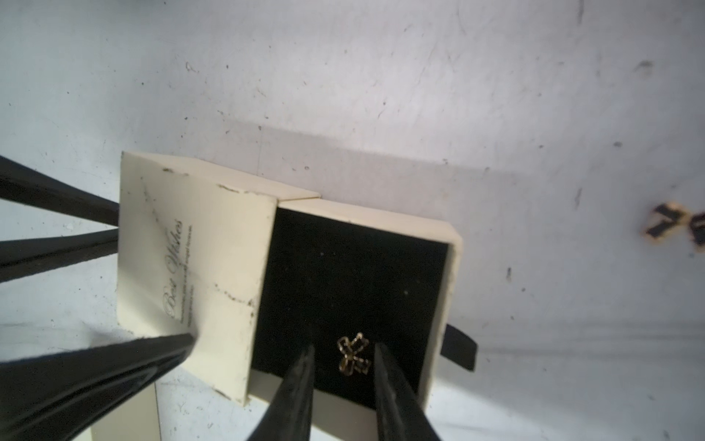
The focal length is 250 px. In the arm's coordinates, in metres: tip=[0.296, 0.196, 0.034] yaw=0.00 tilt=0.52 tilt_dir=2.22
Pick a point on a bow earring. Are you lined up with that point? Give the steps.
Bow earring: at (353, 353)
Spot straight below the gripper: (346, 356)
Error right in the image ≈ 0.002 m
Error up in the image ≈ 0.002 m
Image right, in the arm's axes = (cos(yaw), sin(yaw)) = (cos(0.00), sin(0.00)) = (1.000, 0.000)
Image up, in the arm's axes = (-sin(yaw), cos(yaw)) = (0.000, 1.000)
Move = error right × image right + error up × image up = 0.002 × (1.000, 0.000) + 0.002 × (0.000, 1.000) = (0.002, 0.002) m
Target = tip + move = (0.296, 0.196) + (0.002, 0.002) = (0.298, 0.198) m
Length of the move = √(0.002² + 0.002²) = 0.003 m
Lined up (within 0.02 m)? 0.003 < 0.02, so yes
